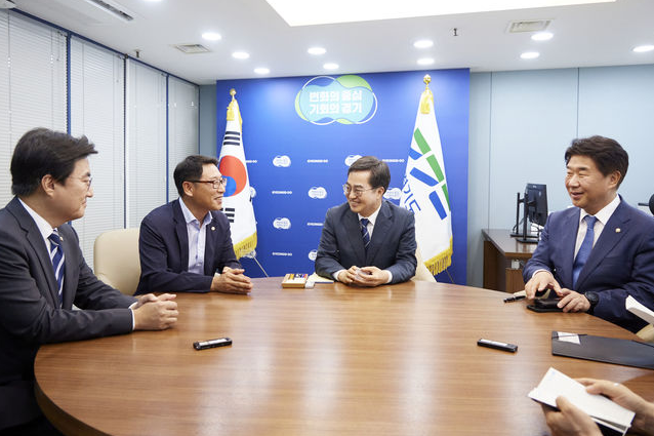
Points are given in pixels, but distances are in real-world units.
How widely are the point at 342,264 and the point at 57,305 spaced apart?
1652mm

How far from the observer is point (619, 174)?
7.10 feet

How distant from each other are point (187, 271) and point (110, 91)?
307cm

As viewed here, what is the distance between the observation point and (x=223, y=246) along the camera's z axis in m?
2.70

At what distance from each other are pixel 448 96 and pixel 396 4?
164cm

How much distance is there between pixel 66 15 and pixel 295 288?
3.17 metres

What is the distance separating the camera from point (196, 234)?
8.56 feet

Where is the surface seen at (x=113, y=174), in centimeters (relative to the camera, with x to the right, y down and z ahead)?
(-231, -47, 469)

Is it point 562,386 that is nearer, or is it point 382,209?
point 562,386

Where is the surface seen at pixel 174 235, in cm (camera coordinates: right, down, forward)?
(-86, 10, 246)

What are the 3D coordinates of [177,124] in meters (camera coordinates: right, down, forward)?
(-2.04, -1.27, 5.92)

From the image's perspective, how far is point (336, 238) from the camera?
9.28 feet

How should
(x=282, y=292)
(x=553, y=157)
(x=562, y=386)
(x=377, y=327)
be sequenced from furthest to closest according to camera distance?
(x=553, y=157) > (x=282, y=292) > (x=377, y=327) > (x=562, y=386)

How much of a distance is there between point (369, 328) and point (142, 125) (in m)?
4.52

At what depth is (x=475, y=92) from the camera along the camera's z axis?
5.61 m

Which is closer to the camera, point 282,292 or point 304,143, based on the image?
point 282,292

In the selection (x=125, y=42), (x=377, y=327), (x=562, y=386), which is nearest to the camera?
(x=562, y=386)

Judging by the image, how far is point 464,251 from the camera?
18.2ft

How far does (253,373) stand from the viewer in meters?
1.20

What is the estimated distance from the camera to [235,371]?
3.97ft

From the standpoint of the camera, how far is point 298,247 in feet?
19.1

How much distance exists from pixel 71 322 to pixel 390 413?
107 centimetres
